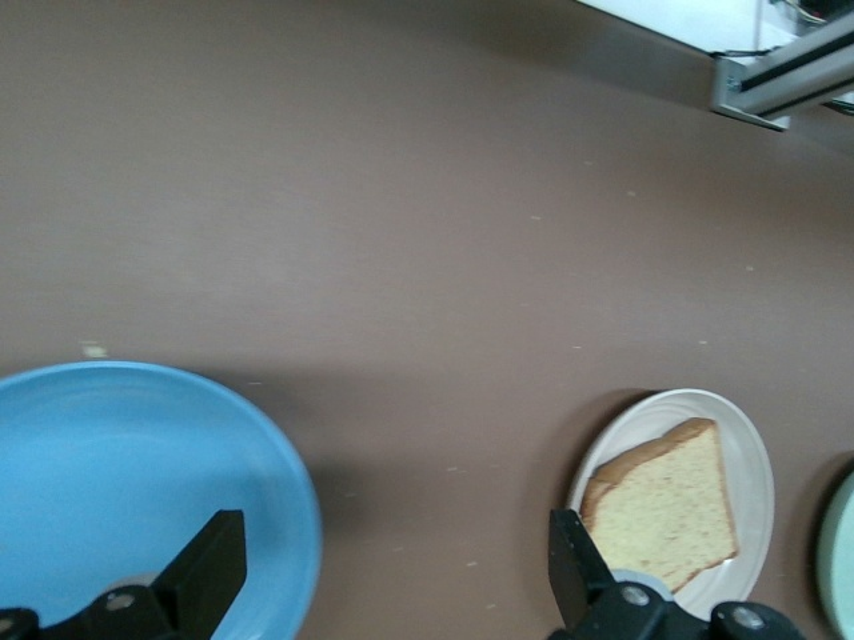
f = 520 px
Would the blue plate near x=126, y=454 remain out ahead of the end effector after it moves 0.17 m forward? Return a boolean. False
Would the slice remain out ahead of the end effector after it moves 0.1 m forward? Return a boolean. True
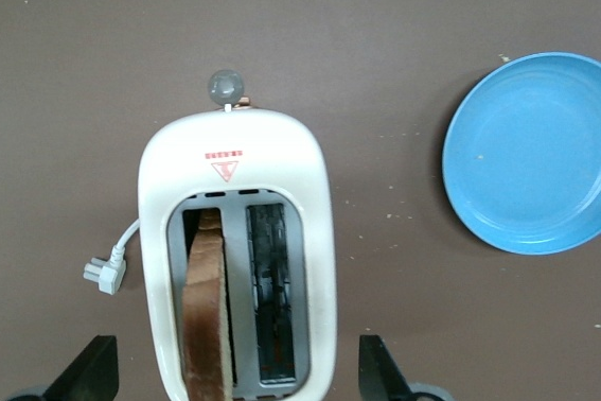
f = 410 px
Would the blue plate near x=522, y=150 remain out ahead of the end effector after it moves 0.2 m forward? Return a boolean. True
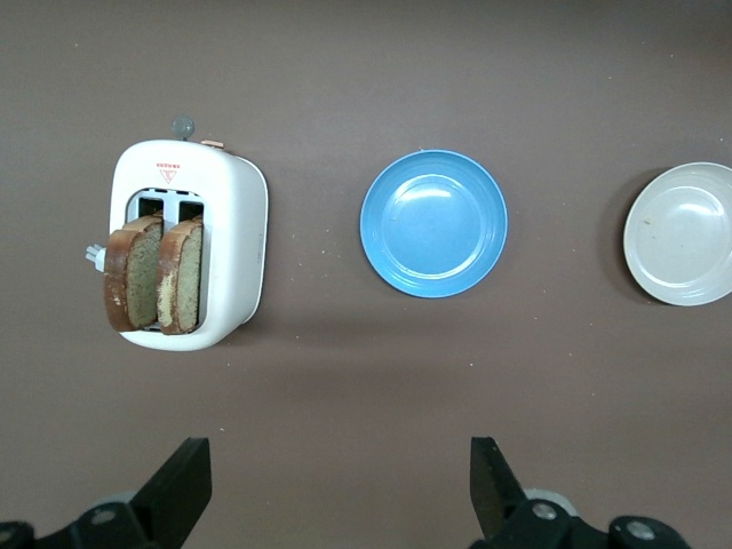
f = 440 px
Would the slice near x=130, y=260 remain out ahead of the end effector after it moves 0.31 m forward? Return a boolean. False
